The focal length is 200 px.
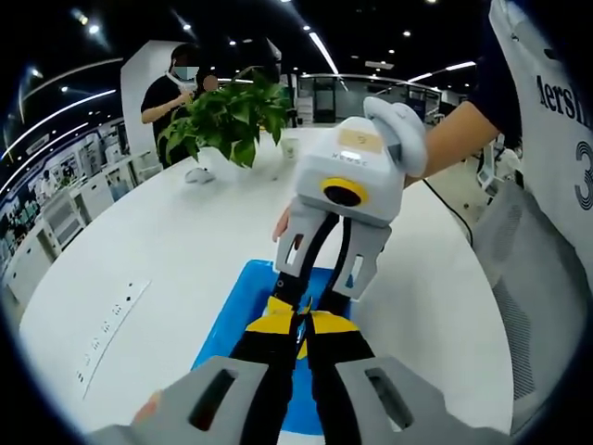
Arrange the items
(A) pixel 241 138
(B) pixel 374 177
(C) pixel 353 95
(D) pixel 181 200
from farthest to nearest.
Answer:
(C) pixel 353 95 → (D) pixel 181 200 → (A) pixel 241 138 → (B) pixel 374 177

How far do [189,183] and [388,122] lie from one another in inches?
27.35

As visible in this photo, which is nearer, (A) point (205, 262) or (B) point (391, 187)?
(B) point (391, 187)

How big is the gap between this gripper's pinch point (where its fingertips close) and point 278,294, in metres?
0.040

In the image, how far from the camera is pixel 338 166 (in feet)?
0.323

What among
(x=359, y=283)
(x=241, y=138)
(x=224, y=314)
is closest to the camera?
(x=359, y=283)

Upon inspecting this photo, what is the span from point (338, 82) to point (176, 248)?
6.367 meters

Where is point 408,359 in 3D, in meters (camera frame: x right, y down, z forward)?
(0.120, 0.151, 0.154)

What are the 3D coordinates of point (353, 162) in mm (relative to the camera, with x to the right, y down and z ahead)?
(28, -32, 95)

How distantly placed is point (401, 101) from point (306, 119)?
10.293ft

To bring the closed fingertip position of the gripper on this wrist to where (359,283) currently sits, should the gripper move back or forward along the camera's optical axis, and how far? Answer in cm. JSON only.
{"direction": "forward", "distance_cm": 2.4}

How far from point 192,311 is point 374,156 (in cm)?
27.2

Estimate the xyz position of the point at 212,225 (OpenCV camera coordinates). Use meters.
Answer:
(-0.185, 0.004, 0.386)

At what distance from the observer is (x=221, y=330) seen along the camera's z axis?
15.9cm

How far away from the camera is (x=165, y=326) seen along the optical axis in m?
0.191

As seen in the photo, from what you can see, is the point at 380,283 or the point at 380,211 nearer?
the point at 380,211

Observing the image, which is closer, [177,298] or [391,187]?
[391,187]

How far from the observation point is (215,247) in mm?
329

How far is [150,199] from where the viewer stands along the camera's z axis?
1.760ft

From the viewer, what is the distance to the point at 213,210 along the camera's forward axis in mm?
438

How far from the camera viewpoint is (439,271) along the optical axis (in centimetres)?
25.3

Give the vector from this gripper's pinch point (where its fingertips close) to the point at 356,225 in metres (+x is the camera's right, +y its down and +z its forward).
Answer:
(0.041, -0.057, 0.036)

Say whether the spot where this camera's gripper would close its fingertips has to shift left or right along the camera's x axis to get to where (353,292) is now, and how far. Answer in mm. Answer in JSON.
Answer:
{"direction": "right", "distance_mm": 37}

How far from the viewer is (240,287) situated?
0.653 feet

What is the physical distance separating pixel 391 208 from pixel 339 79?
6437 mm

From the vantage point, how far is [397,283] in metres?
0.248
